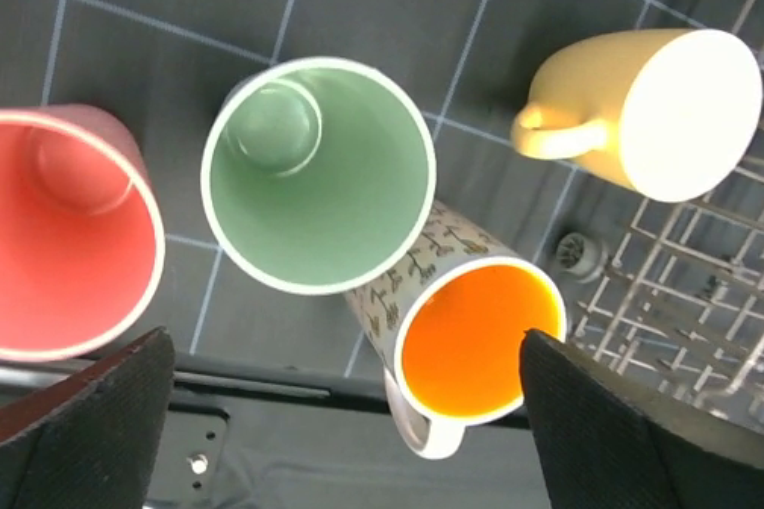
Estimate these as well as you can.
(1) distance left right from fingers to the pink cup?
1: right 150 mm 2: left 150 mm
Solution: 2
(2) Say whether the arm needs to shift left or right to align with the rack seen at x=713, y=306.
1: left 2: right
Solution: 2
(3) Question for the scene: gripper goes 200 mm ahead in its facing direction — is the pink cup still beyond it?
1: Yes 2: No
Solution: 2
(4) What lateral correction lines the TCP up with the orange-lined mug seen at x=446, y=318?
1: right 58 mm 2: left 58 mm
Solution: 1
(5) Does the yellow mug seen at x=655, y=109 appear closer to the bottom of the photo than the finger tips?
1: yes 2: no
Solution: 2
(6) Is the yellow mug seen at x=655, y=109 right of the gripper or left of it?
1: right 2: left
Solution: 1
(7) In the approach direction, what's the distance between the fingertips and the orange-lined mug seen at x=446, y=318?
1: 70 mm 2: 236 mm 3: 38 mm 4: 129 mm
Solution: 4
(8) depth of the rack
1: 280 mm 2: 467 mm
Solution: 2
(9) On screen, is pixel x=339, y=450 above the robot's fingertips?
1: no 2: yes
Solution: 1
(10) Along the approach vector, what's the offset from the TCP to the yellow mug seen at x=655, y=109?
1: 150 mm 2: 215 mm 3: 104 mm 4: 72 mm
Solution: 1
